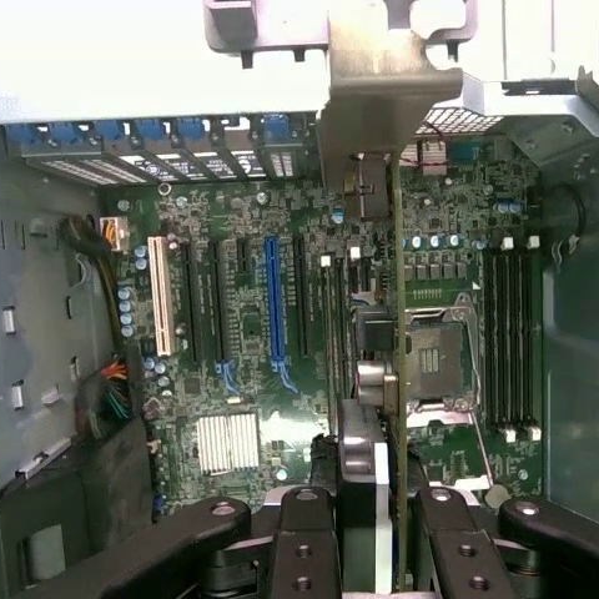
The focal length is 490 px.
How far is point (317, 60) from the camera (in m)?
0.374
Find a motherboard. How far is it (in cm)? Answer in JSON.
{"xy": [250, 277], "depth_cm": 36.6}
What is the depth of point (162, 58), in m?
0.367
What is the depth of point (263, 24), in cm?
36.5
